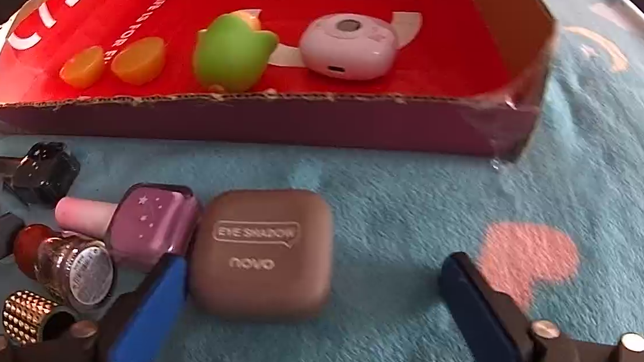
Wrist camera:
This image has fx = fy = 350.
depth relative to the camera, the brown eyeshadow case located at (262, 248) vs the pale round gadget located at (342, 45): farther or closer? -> closer
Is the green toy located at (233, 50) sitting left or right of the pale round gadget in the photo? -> left
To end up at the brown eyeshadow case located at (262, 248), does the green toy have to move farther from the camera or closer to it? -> closer
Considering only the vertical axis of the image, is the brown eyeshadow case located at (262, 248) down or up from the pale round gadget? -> down
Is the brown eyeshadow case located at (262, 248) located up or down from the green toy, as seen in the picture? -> down
